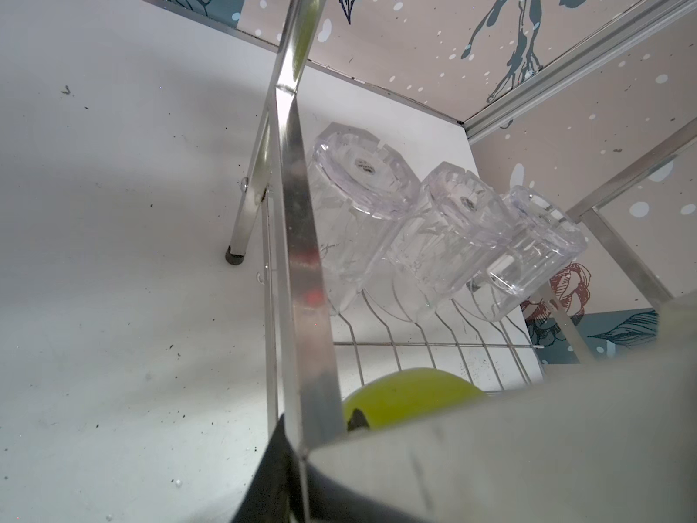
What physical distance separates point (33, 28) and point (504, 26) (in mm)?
592

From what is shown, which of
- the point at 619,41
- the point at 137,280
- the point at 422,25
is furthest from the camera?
the point at 619,41

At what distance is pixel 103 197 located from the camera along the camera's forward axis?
0.200 m

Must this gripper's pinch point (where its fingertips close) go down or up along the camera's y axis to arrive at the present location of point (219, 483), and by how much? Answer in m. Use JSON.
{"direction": "down", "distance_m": 0.102}

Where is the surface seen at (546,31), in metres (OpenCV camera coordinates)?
(0.328, -0.360, 0.520)

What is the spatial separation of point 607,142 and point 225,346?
2.298 ft

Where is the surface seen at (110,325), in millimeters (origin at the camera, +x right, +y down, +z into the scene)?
(-163, 41, 186)

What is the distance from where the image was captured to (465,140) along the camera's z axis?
66.4cm

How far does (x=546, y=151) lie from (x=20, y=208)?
786 millimetres

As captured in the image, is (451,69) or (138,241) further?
(451,69)

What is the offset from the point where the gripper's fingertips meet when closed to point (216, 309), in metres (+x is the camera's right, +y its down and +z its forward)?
(-0.100, -0.012, 0.140)

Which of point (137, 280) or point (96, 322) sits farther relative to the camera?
point (137, 280)

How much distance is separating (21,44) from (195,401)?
276mm

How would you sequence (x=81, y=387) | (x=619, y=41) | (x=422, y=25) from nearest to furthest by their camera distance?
(x=81, y=387)
(x=422, y=25)
(x=619, y=41)

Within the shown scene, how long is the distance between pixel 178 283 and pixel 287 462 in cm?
19.3

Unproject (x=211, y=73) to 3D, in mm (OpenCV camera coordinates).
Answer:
(-143, -182, 288)

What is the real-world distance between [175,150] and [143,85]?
0.061 meters

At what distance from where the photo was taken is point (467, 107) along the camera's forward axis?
666mm

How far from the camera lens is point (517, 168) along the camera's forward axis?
67.5 cm

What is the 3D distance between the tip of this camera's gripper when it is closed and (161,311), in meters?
0.173

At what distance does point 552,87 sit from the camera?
614 mm

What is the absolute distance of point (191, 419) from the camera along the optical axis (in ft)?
0.673

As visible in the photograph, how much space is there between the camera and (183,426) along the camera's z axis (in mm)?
201

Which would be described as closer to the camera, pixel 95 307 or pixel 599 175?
pixel 95 307

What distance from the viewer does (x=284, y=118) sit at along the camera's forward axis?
13.3 cm

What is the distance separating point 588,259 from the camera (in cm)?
60.2

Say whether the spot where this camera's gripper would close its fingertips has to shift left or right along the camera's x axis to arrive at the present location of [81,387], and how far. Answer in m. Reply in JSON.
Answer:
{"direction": "left", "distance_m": 0.157}
